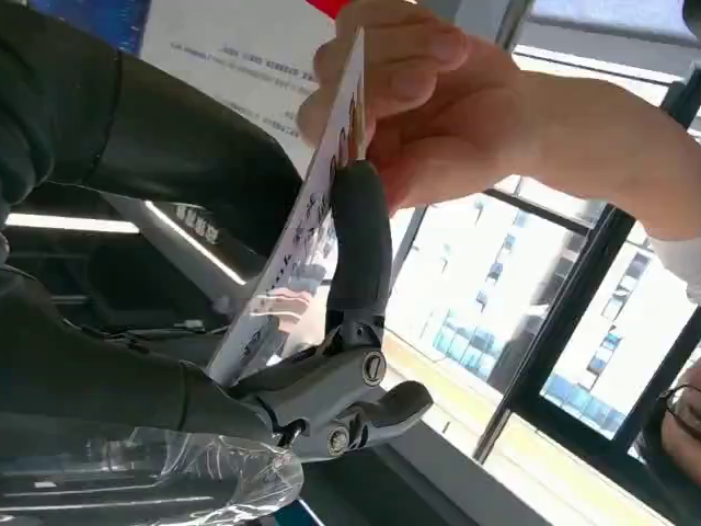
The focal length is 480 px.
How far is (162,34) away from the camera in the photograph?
414.0 cm

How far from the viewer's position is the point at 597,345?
9.887 ft

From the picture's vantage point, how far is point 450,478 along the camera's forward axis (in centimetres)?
315.4

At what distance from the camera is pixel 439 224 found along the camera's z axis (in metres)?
3.829

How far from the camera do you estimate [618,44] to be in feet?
9.609

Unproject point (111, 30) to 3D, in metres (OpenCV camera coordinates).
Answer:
(-2.295, -2.232, 4.454)

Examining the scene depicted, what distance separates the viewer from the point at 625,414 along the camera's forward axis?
9.439 feet

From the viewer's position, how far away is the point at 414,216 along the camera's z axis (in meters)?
3.786

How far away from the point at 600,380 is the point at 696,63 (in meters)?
1.930

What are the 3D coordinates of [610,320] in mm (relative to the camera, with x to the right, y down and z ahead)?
(1623, 360, 2986)

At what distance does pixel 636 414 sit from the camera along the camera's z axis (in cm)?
281.6

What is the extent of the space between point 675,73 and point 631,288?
1271 mm

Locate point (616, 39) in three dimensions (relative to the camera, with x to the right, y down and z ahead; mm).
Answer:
(1627, -1368, 2934)

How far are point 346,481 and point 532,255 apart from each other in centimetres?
211.5

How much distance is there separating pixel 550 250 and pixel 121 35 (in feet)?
14.060

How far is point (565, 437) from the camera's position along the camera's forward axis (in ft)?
9.892
